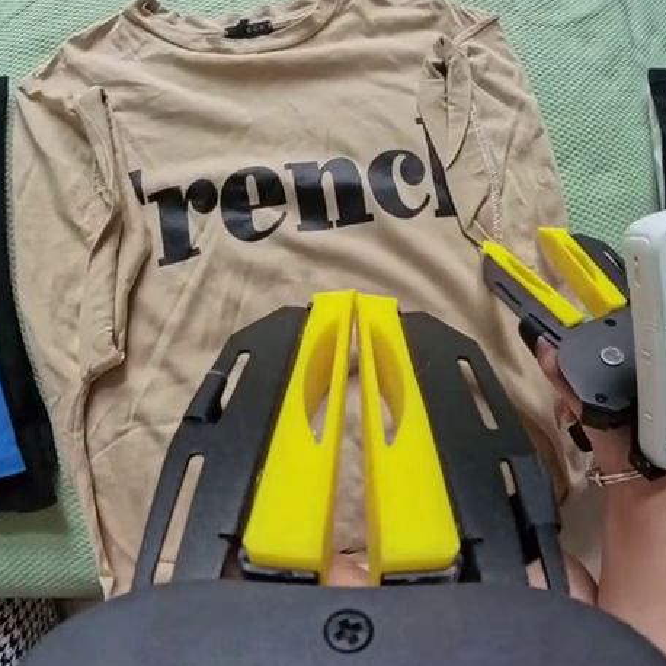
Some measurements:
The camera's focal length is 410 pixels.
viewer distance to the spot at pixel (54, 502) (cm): 30
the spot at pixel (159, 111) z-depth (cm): 31
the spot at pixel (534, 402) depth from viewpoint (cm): 34
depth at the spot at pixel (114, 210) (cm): 30
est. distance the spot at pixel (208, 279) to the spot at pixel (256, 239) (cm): 5
